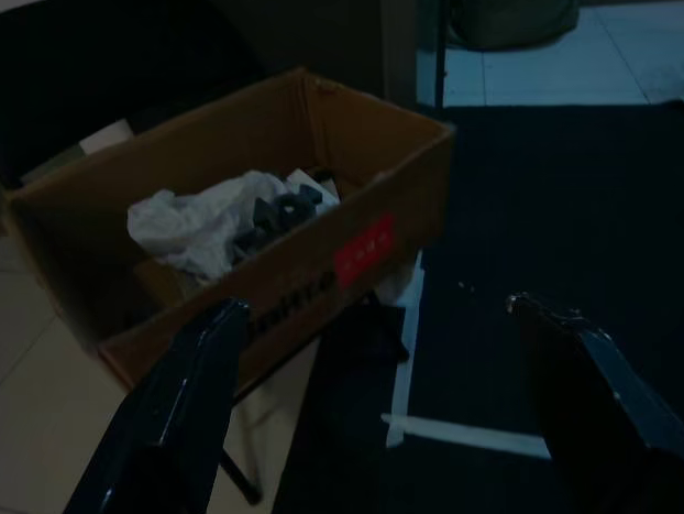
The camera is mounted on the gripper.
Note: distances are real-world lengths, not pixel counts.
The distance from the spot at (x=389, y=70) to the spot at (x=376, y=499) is seventy-four centimetres.
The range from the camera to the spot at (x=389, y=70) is seventy-eight centimetres.
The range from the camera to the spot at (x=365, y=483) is eighty centimetres.
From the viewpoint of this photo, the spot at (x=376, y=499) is seventy-eight centimetres away.
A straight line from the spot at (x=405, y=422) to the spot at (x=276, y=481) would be twenty-six centimetres long.
